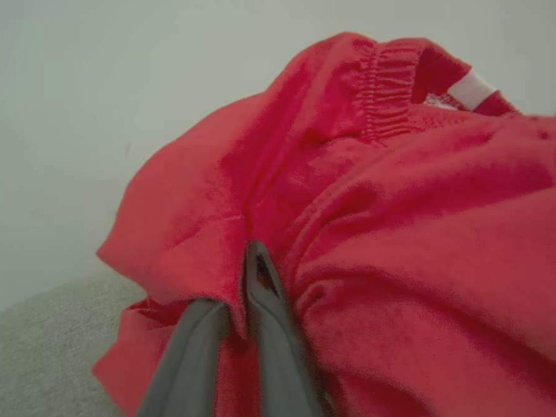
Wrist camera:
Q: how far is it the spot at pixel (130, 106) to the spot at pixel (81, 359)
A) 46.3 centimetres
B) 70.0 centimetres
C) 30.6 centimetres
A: C
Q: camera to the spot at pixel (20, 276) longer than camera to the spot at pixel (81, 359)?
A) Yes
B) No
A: A
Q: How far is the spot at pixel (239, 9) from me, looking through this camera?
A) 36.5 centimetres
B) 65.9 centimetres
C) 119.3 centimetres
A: A
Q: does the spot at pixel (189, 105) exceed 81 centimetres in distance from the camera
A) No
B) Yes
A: A
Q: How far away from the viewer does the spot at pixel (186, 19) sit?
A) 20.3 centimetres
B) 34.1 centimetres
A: B
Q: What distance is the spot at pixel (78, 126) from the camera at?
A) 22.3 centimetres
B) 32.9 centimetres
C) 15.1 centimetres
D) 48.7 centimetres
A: B
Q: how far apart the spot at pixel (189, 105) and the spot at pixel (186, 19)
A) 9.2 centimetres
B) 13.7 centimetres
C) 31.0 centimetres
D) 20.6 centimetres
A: A
